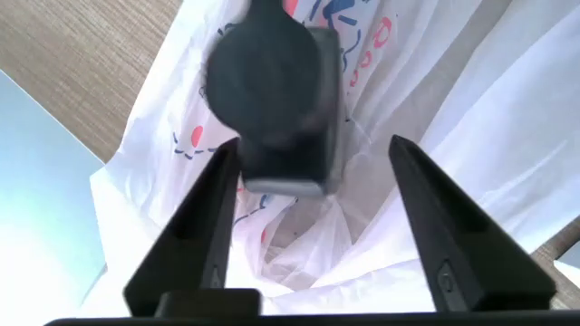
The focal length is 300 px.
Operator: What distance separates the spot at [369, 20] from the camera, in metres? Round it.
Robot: Around 0.18 metres.
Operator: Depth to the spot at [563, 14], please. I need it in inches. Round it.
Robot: Around 6 inches.
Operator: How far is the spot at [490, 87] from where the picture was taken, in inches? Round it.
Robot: Around 6 inches.
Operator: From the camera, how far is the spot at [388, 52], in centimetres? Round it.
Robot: Around 18 centimetres.
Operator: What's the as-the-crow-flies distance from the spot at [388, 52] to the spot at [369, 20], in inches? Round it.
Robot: Around 1 inch.
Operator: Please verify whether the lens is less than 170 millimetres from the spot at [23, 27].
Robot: No.
